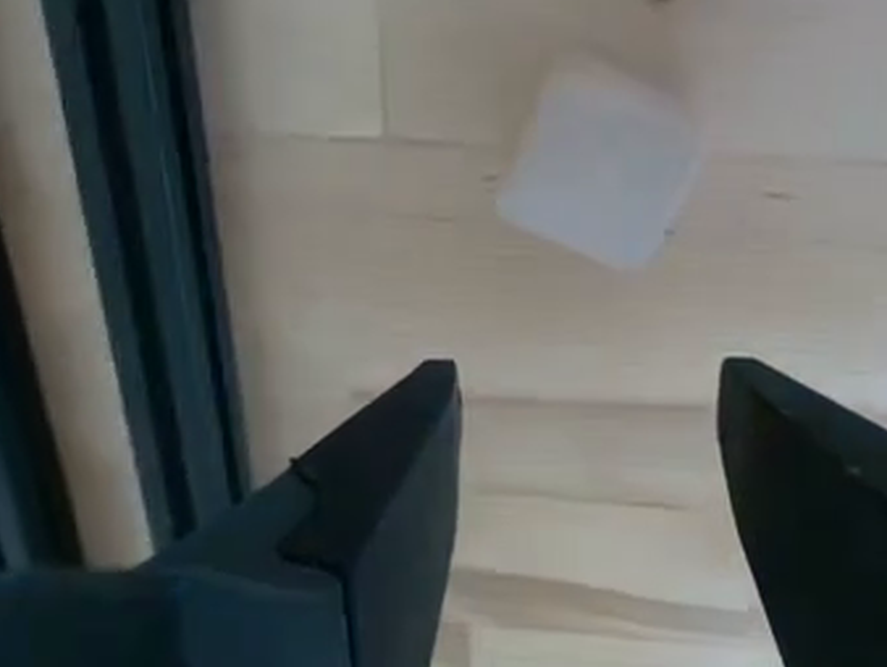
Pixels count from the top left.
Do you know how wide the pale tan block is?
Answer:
roughly 38mm
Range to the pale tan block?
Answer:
roughly 184mm
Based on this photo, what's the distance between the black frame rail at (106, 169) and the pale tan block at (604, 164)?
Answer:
roughly 106mm
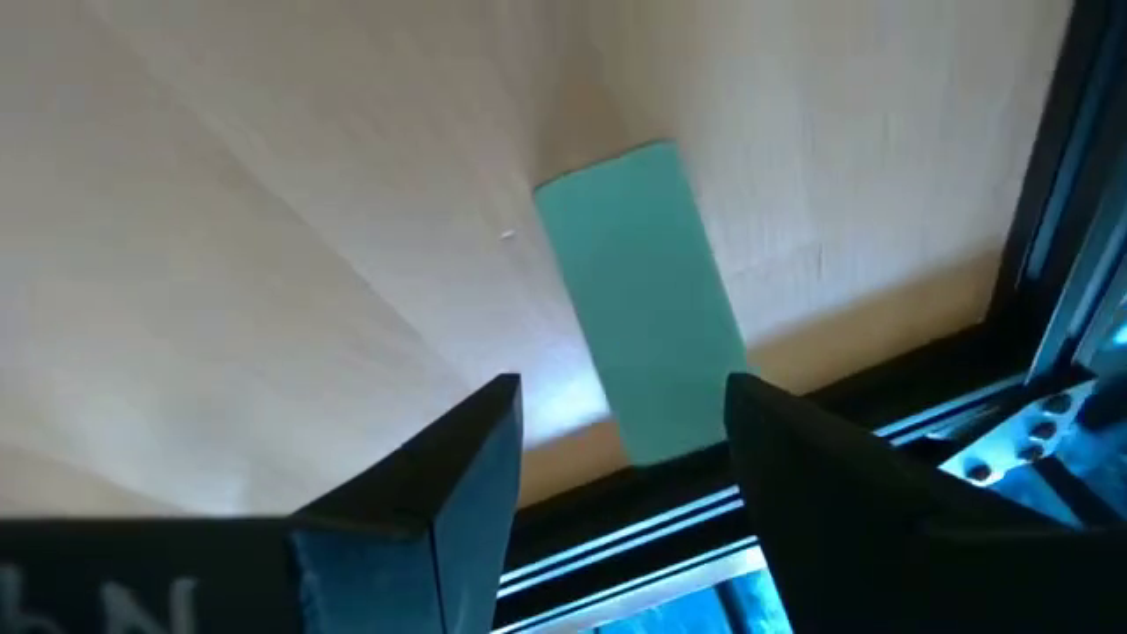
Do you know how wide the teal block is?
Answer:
roughly 29mm
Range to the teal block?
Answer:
roughly 111mm
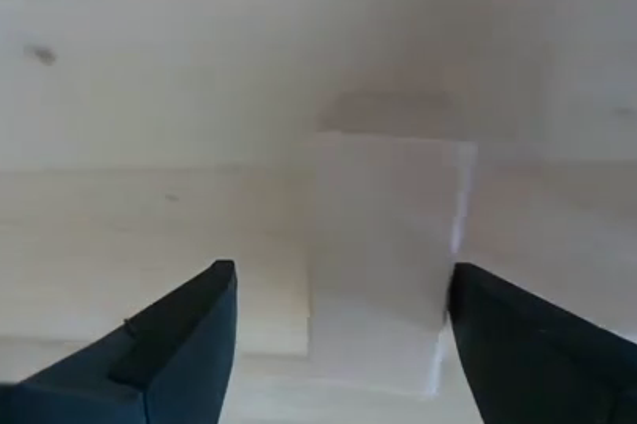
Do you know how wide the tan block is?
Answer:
roughly 29mm
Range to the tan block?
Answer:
roughly 105mm
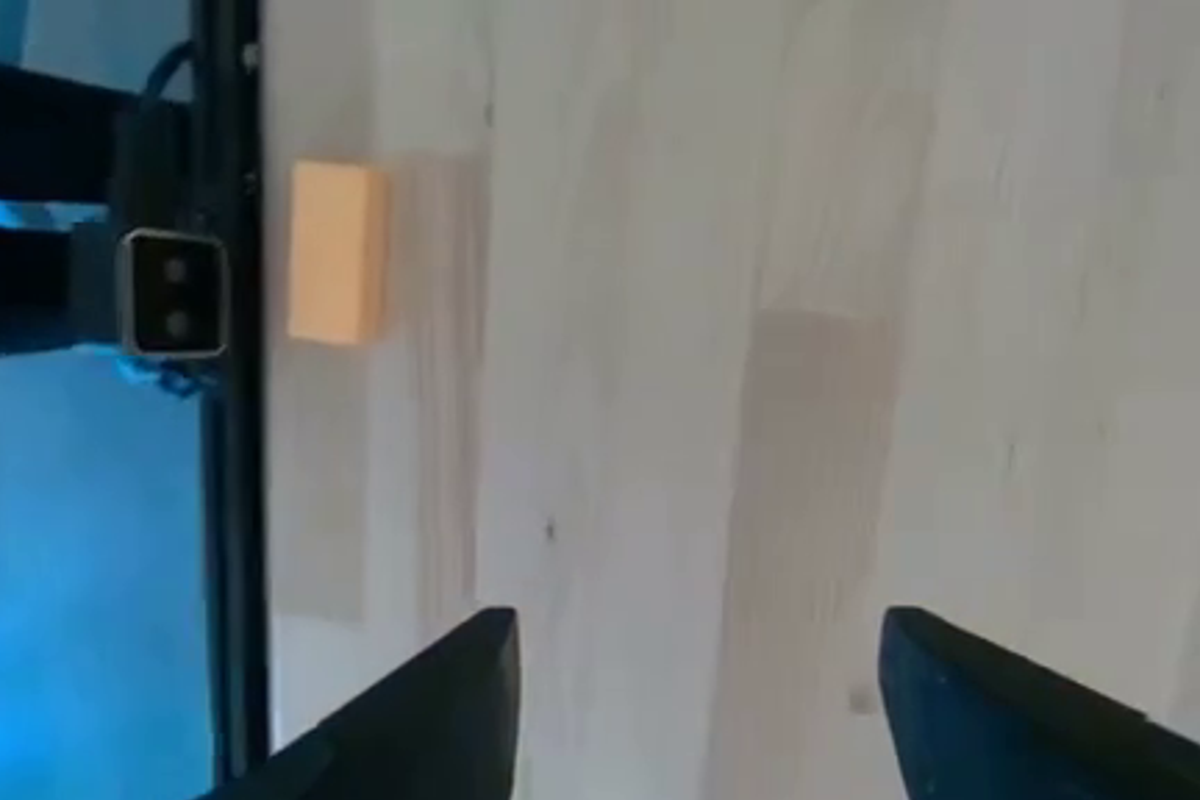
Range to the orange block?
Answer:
roughly 325mm
